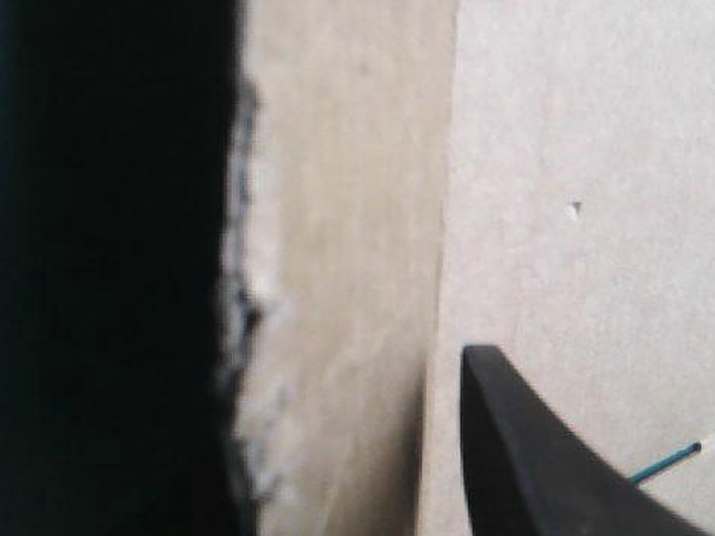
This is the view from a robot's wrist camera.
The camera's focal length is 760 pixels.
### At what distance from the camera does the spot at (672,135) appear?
about 194 mm

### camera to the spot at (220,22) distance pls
about 112 mm

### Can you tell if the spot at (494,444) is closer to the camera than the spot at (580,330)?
yep

